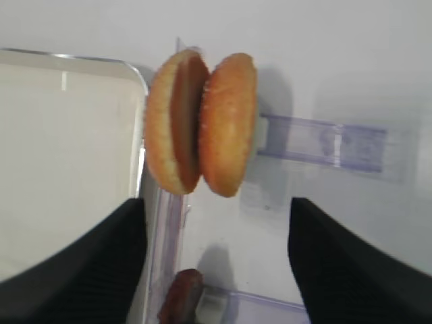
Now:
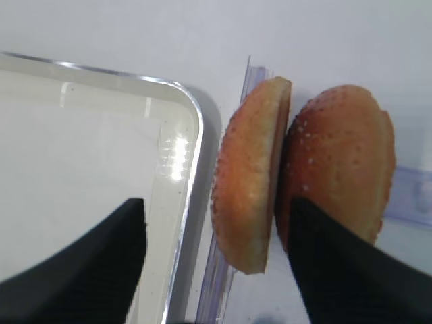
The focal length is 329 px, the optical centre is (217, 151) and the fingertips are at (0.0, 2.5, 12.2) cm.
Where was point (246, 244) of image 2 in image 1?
[161, 165]
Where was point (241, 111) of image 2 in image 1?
[156, 74]
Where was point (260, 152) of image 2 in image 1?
[163, 99]
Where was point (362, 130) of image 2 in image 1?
[235, 81]
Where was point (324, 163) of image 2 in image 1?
[212, 106]
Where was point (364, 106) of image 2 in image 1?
[239, 66]
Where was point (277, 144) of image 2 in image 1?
[181, 95]
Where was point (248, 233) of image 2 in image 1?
[161, 157]
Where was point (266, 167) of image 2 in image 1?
[167, 109]
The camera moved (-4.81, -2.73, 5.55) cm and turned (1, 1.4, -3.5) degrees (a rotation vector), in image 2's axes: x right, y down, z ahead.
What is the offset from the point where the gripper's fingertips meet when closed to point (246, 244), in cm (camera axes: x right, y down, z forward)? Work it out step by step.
Same point in image 1: (161, 165)
Lens distortion: small
Without the rotation = (161, 165) rotated by (-1, -1.4, 3.5) degrees = (152, 167)
Shift in x = 152 - 246 = -94 px
Pixels from centre = 152 - 217 = -65 px
Depth = (focal length * move right - pixels from centre * move ahead) / shift = (329 * (-4.81) - (-65) * 5.55) / (-94) = (-1582.49 - (-360.75)) / (-94) = -1221.74 / (-94) = 13.0 cm
Right of the camera = (x - centre x) * depth / focal length = (246 - 217) * 13.0 / 329 = 1.1 cm
Down from the camera = (y - centre y) * depth / focal length = (244 - 151) * 13.0 / 329 = 3.7 cm
From the fingertips = (right, down, depth) - fingertips = (1.1, 3.7, 13.0) - (0.0, 2.5, 12.2) = (1.1, 1.2, 0.8) cm
Between the fingers? maybe
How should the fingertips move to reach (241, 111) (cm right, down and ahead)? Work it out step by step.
Same point in image 1: (156, 74)
Lens distortion: small
Without the rotation = (156, 74) rotated by (-1, -1.4, 3.5) degrees = (153, 76)
Shift in x = 153 - 241 = -88 px
Pixels from centre = 153 - 217 = -64 px
Depth = (focal length * move right - pixels from centre * move ahead) / shift = (329 * (-4.81) - (-64) * 5.55) / (-88) = (-1582.49 - (-355.2)) / (-88) = -1227.29 / (-88) = 13.9 cm
Right of the camera = (x - centre x) * depth / focal length = (241 - 217) * 13.9 / 329 = 1.0 cm
Down from the camera = (y - centre y) * depth / focal length = (111 - 151) * 13.9 / 329 = -1.7 cm
From the fingertips = (right, down, depth) - fingertips = (1.0, -1.7, 13.9) - (0.0, 2.5, 12.2) = (1.0, -4.2, 1.7) cm
Between the fingers? no
